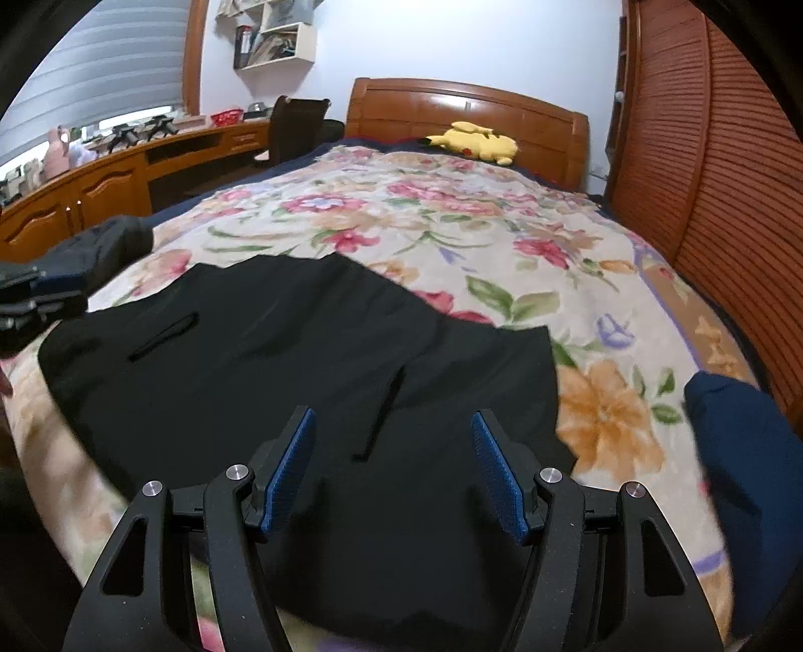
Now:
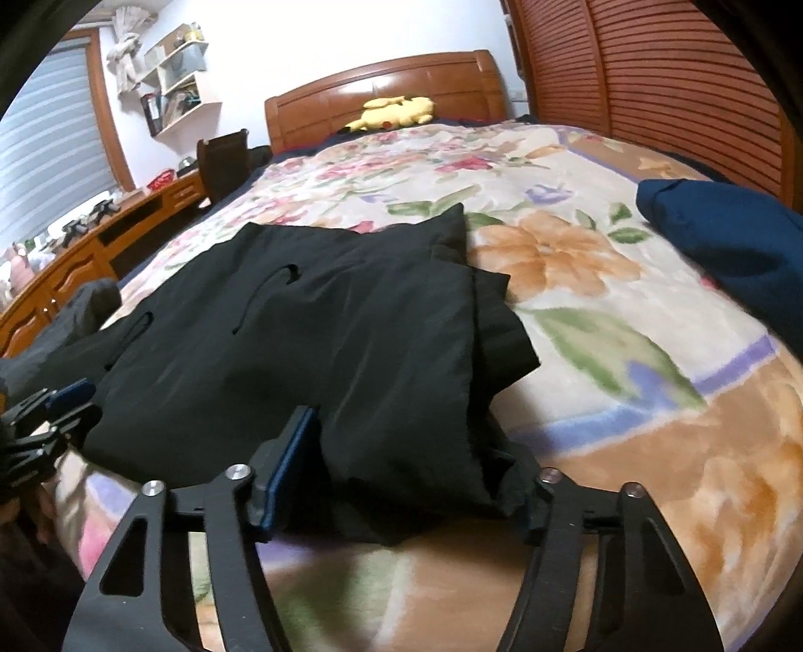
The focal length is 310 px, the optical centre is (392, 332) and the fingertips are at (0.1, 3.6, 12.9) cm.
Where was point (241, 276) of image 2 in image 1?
[318, 329]
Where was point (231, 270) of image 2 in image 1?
[308, 312]
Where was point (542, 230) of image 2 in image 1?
[605, 390]
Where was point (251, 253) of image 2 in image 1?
[331, 300]
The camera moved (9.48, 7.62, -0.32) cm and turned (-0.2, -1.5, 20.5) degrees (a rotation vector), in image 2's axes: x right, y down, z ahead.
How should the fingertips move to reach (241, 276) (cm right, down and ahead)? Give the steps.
In image 1: (318, 329)
Lens distortion: too large to triangulate
Depth ≈ 26.8 cm
Right of the camera ≈ -14.5 cm
Down from the camera ≈ -5.4 cm
From the fingertips = (right, down, depth) − fingertips = (-14.5, -5.4, 26.8) − (0.1, 3.6, 12.9) = (-14.6, -9.0, 13.9) cm
Between the fingers? no
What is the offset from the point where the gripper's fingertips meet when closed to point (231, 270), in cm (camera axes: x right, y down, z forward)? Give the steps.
In image 1: (308, 312)
Lens distortion: too large to triangulate
Depth ≈ 28.1 cm
Right of the camera ≈ -16.4 cm
Down from the camera ≈ -6.3 cm
From the fingertips = (right, down, depth) − fingertips = (-16.4, -6.3, 28.1) − (0.1, 3.6, 12.9) = (-16.5, -9.9, 15.2) cm
Between the fingers? no
